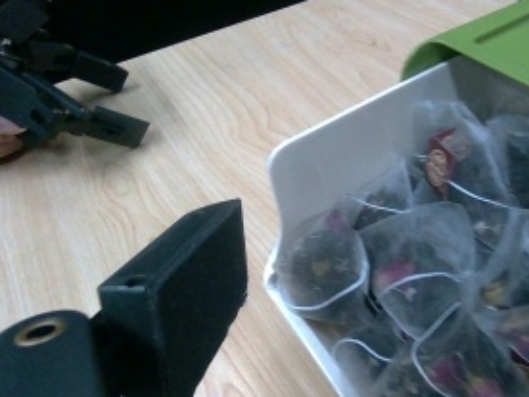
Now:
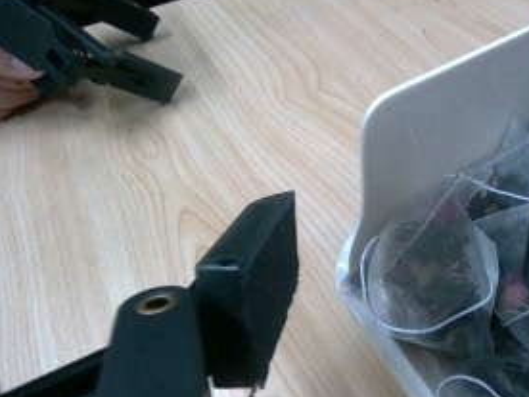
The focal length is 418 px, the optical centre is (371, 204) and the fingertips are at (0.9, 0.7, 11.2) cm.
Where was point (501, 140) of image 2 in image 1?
[387, 168]
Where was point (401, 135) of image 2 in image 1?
[308, 169]
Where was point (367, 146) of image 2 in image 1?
[275, 180]
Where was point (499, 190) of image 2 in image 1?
[378, 206]
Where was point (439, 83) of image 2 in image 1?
[338, 127]
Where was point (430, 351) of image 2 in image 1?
[333, 326]
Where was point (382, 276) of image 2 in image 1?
[290, 272]
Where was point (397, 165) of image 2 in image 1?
[305, 192]
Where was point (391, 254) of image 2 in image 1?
[298, 256]
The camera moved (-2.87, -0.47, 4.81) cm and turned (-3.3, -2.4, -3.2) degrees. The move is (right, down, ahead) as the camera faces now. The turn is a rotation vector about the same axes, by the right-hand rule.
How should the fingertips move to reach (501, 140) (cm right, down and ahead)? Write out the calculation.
Same point in image 1: (387, 168)
Lens distortion: small
Corrected for the turn = (387, 168) rotated by (3.3, 2.4, 3.2) degrees = (407, 145)
Disparity in x = 407 − 501 = -94 px
Pixels from centre = 407 − 371 = 36 px
Depth = (focal length × move right − pixels from centre × move ahead) / disparity = (418 × (-2.87) − 36 × 4.81) / (-94) = (-1199.66 − 173.16) / (-94) = -1372.82 / (-94) = 14.6 cm
Right of the camera = (x − centre x) × depth / focal length = (501 − 371) × 14.6 / 418 = 4.5 cm
Down from the camera = (y − centre y) × depth / focal length = (140 − 204) × 14.6 / 418 = -2.2 cm
Offset = (right, down, depth) − fingertips = (4.5, -2.2, 14.6) − (0.9, 0.7, 11.2) = (3.6, -2.9, 3.4) cm
Between the fingers? no
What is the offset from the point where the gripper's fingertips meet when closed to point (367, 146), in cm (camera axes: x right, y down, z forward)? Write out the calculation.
Same point in image 1: (275, 180)
Lens distortion: small
Corrected for the turn = (275, 180) rotated by (3.3, 2.4, 3.2) degrees = (295, 151)
Disparity in x = 295 − 367 = -72 px
Pixels from centre = 295 − 371 = -76 px
Depth = (focal length × move right − pixels from centre × move ahead) / disparity = (418 × (-2.87) − (-76) × 4.81) / (-72) = (-1199.66 − (-365.56)) / (-72) = -834.1 / (-72) = 11.6 cm
Right of the camera = (x − centre x) × depth / focal length = (367 − 371) × 11.6 / 418 = -0.1 cm
Down from the camera = (y − centre y) × depth / focal length = (146 − 204) × 11.6 / 418 = -1.6 cm
Offset = (right, down, depth) − fingertips = (-0.1, -1.6, 11.6) − (0.9, 0.7, 11.2) = (-1.0, -2.3, 0.4) cm
Between the fingers? no
